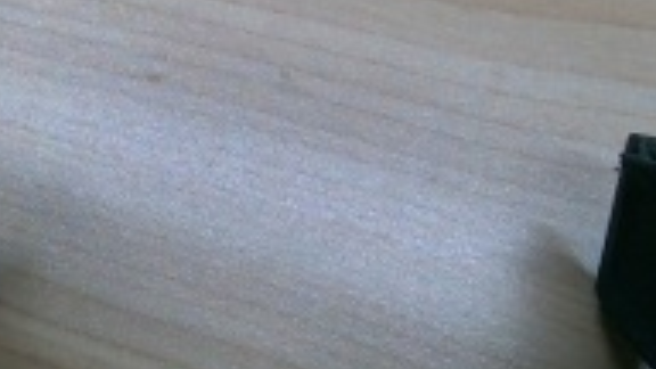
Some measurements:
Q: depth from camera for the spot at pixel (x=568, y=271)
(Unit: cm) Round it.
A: 11 centimeters.
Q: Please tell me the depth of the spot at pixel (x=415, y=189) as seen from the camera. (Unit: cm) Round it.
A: 11 centimeters.
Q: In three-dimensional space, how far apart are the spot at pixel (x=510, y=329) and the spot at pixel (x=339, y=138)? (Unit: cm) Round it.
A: 4 centimeters.
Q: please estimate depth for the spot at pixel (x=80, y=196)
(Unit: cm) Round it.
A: 10 centimeters.
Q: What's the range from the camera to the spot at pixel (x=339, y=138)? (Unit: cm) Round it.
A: 11 centimeters.
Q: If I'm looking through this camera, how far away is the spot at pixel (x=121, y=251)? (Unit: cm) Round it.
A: 10 centimeters.
